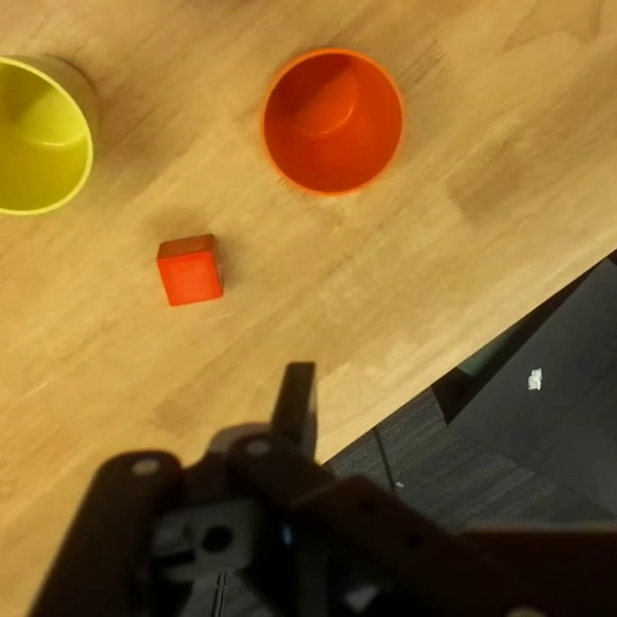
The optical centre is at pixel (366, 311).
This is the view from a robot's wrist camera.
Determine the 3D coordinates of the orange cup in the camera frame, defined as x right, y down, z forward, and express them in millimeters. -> (-20, -123, 412)
